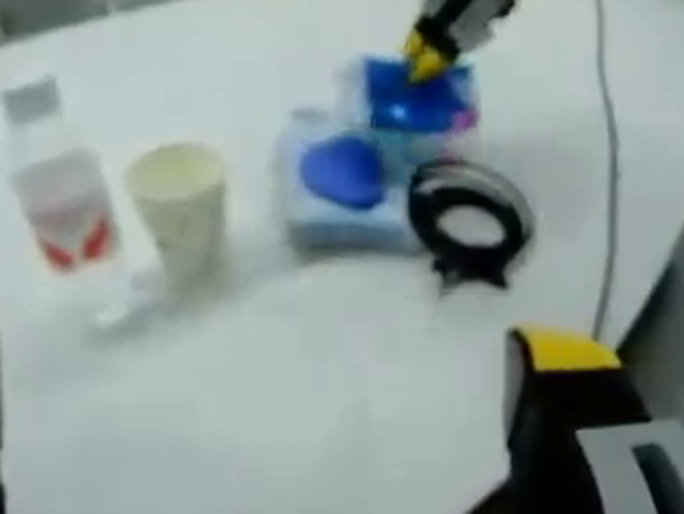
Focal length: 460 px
Report the depth value at the spot at (x=42, y=489). -> approx. 19.9 centimetres
i need the depth for the spot at (x=393, y=277) -> approx. 34.2 centimetres
distance from camera to the spot at (x=633, y=55)? -> approx. 73.8 centimetres
Depth reading at the spot at (x=527, y=389)? -> approx. 9.4 centimetres
How far off is the spot at (x=408, y=154) from whoever took this picture? -> approx. 43.7 centimetres
Let me know the depth of the spot at (x=108, y=61). -> approx. 67.8 centimetres
How far off is the spot at (x=132, y=55) from whoever took this picture? -> approx. 69.8 centimetres
